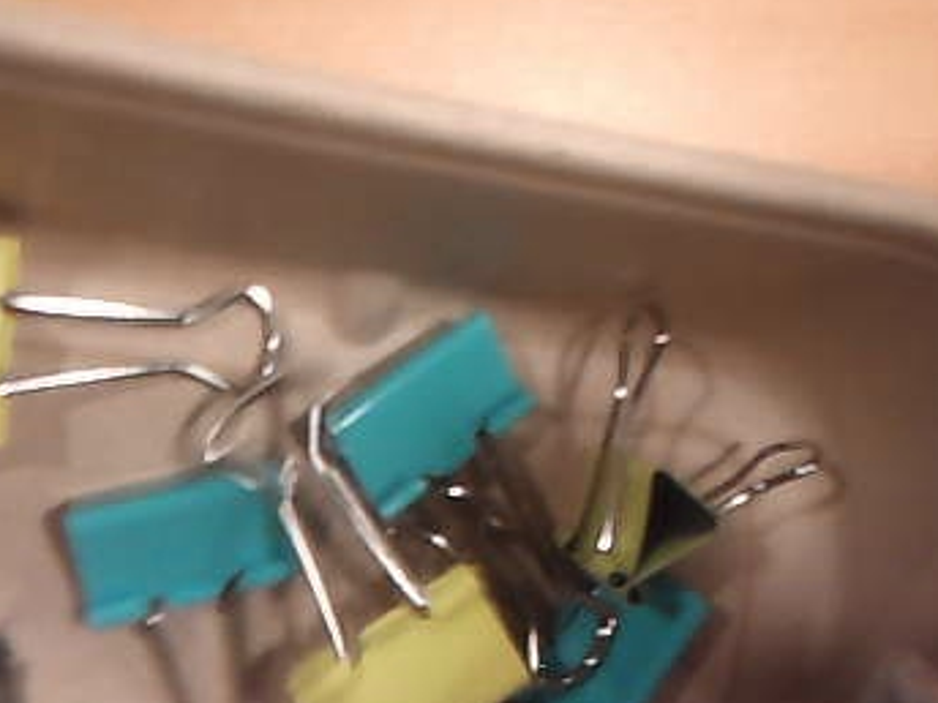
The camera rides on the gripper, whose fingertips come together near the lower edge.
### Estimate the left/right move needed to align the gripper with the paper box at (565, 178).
0.9 cm to the right.

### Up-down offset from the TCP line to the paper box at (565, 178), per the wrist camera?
A correction of 0.9 cm up.

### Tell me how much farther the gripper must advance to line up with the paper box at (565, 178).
About 6.8 cm along the axis.

